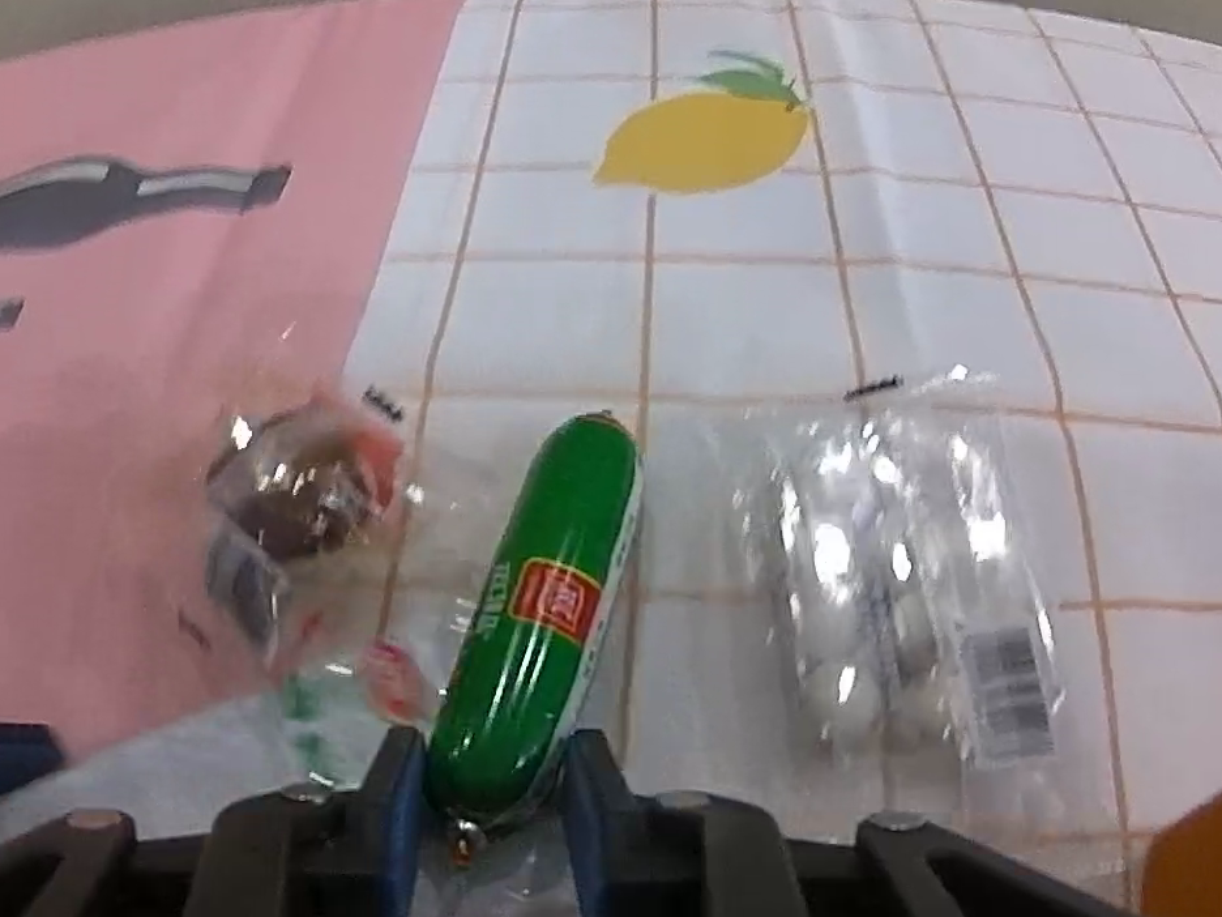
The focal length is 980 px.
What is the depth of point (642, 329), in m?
0.229
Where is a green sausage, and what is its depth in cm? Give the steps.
Location: (530, 653)
Endpoints: (480, 601), (601, 645)
Apparent size = sqrt((601 - 480)**2 + (645 - 601)**2) = 129 px
True size ~ 2.0 cm
Depth = focal length * true size / apparent size = 980 * 2.0 / 129 = 15.2 cm
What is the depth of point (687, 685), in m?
0.180
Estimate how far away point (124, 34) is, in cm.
37.3
